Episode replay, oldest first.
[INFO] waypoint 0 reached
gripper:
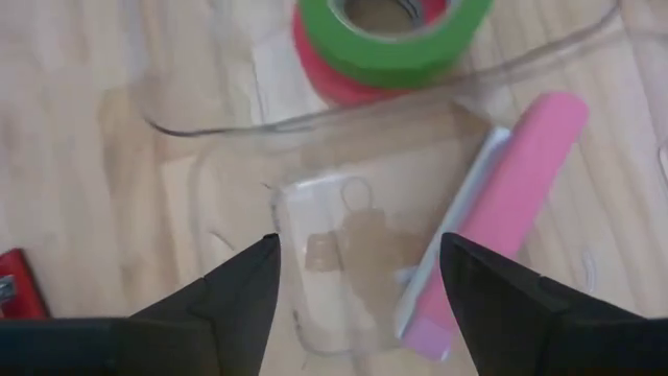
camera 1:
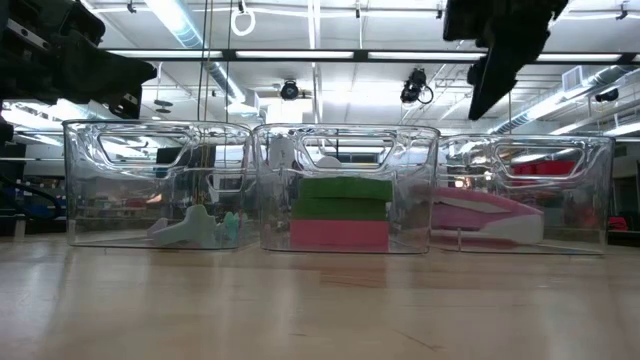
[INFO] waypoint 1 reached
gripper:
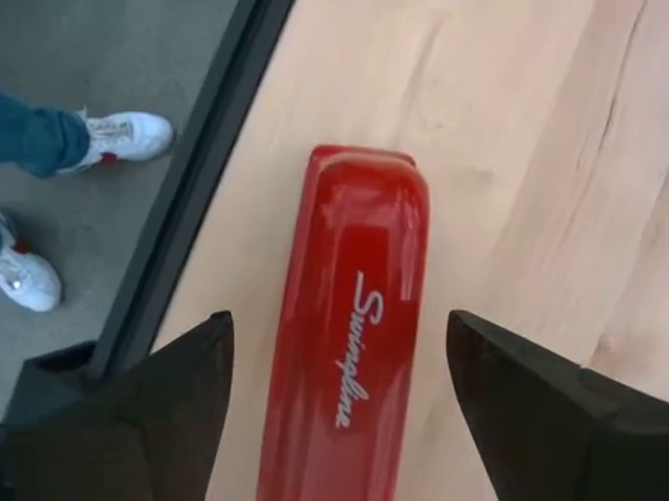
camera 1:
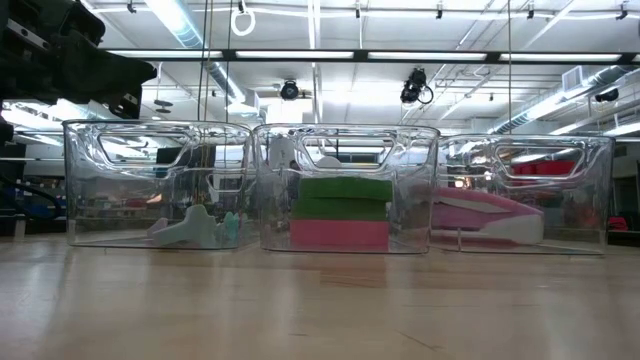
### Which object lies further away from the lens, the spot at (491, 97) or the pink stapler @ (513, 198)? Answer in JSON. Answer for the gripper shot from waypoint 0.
{"value": "spot at (491, 97)"}

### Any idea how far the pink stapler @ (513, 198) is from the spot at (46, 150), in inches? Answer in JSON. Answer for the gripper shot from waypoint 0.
{"value_in": 14.7}

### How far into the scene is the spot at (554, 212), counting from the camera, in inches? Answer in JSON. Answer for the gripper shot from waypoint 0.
{"value_in": 10.0}

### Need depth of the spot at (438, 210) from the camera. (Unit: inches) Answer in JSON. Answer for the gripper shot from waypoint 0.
{"value_in": 10.3}

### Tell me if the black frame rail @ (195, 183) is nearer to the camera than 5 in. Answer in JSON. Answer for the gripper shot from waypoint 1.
{"value": false}

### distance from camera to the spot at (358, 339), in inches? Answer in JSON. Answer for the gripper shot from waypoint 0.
{"value_in": 10.2}

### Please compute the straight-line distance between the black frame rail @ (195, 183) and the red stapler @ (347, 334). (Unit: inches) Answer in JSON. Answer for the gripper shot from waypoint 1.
{"value_in": 3.6}

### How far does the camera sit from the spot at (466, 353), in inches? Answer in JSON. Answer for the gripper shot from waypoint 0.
{"value_in": 9.9}

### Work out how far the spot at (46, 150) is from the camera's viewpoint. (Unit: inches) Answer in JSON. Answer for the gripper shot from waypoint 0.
{"value_in": 11.7}

